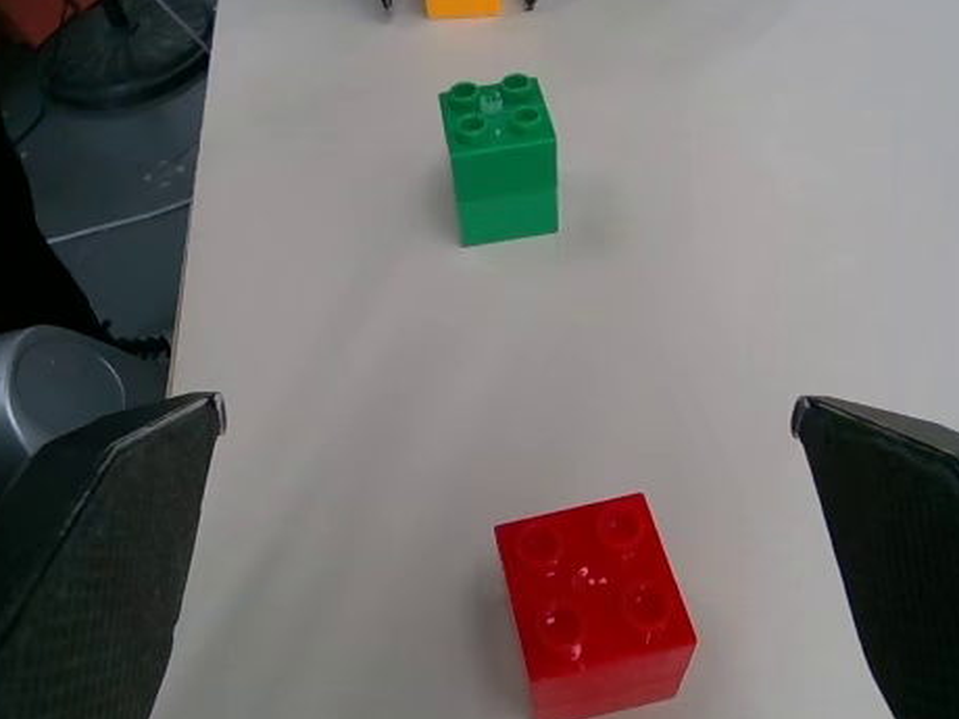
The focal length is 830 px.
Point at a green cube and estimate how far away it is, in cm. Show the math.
Position in the image: (497, 126)
Edges: (492, 87), (516, 237)
Size in the image = sqrt((516 - 492)**2 + (237 - 87)**2) = 152 px
Real size ~ 4.4 cm
Distance = focal length * real size / size in the image = 830 * 4.4 / 152 = 24.0 cm
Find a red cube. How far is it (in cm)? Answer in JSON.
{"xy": [607, 636], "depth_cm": 14.3}
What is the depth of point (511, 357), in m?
0.225
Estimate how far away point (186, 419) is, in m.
0.090
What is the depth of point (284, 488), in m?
0.207
